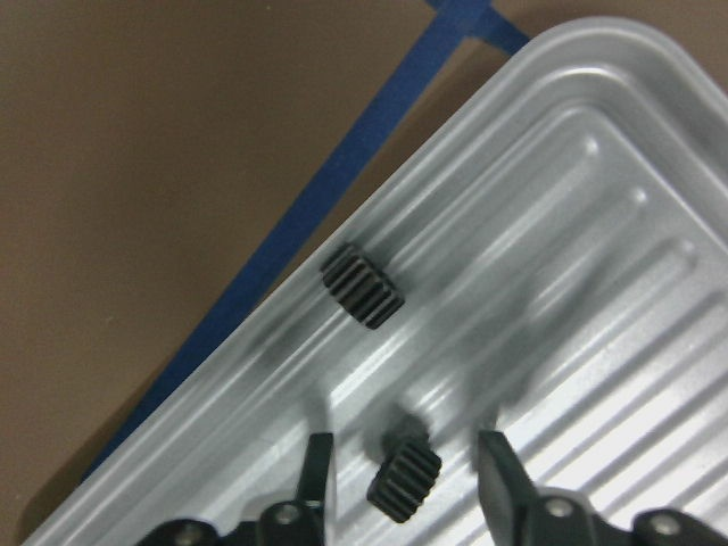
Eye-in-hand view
Less than 22cm between the lens and the point at (76,127)? Return JSON.
Answer:
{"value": true}
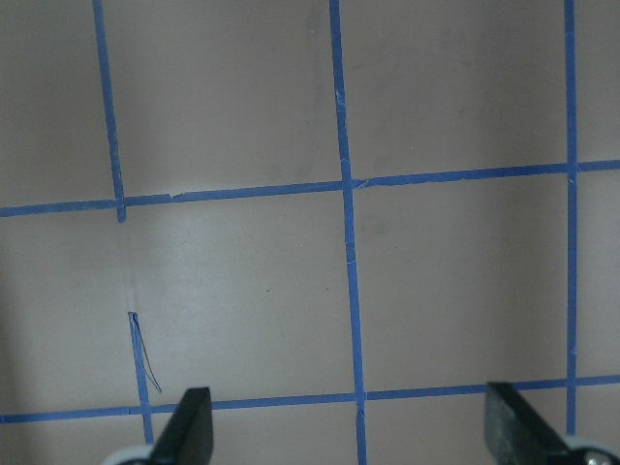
Less than 87cm between the lens and the point at (101,125)? Return JSON.
Answer:
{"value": true}
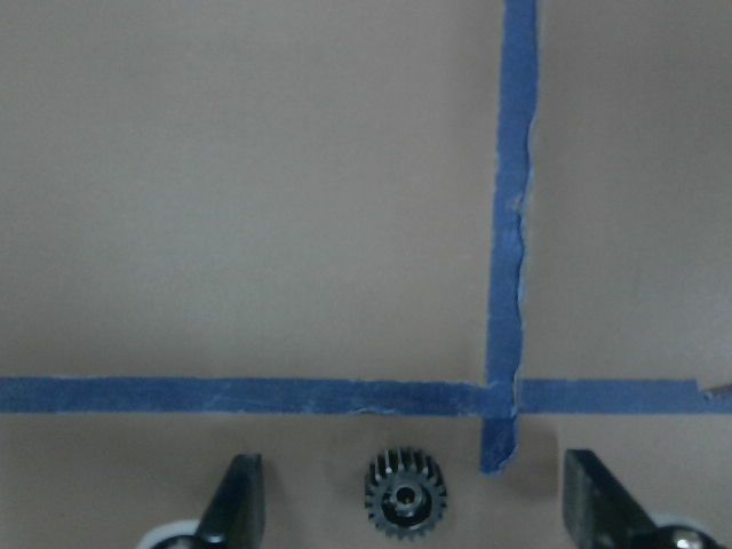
Less than 8cm between the lens and the point at (498,270)? Return JSON.
Answer:
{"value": false}
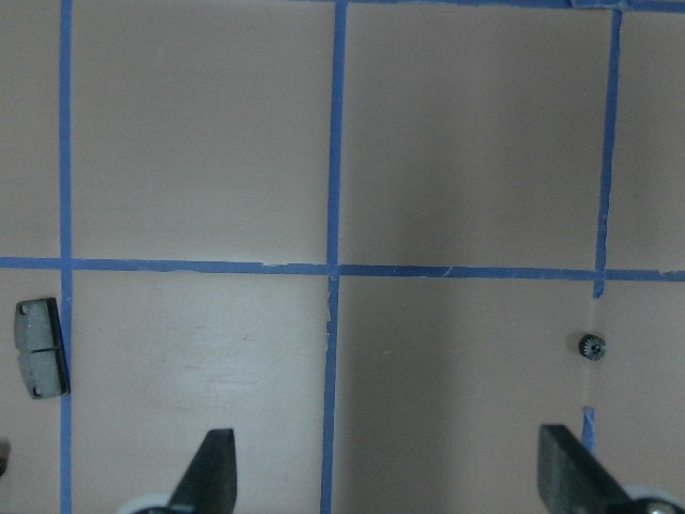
Less than 100cm between the lens and the point at (508,187)? Return JSON.
Answer:
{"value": true}
